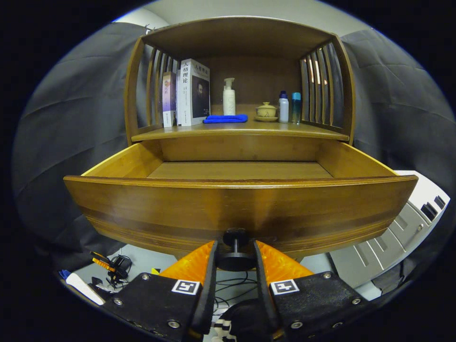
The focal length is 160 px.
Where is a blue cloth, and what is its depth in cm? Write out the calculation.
Location: (226, 118)
Opposite edges: (204, 119), (248, 118)
Size in pixels = sqrt((248 - 204)^2 + (119 - 118)^2) = 44 px
Real size: about 14.4 cm
Distance from the camera = focal length * real size / size in pixels = 160 * 14.4 / 44 = 52.4 cm
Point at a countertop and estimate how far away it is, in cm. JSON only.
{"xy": [240, 130], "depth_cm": 30.8}
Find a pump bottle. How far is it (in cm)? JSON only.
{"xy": [229, 97], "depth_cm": 48.5}
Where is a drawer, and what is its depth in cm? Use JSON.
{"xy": [238, 206], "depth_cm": 12.6}
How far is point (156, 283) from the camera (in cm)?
5.7
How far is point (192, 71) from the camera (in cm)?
36.0
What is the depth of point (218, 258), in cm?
10.8
